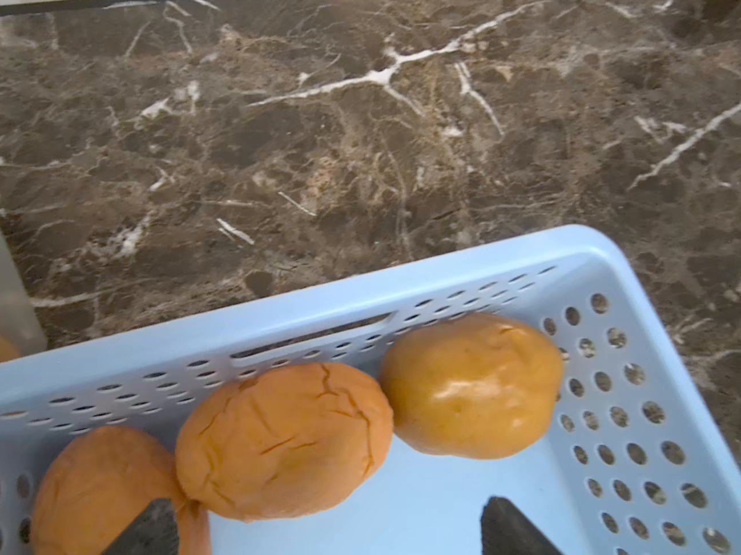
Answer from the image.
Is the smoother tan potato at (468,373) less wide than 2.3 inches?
No.
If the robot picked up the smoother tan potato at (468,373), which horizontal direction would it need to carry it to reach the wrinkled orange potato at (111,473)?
left
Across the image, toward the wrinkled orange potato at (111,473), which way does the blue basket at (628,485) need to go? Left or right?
left
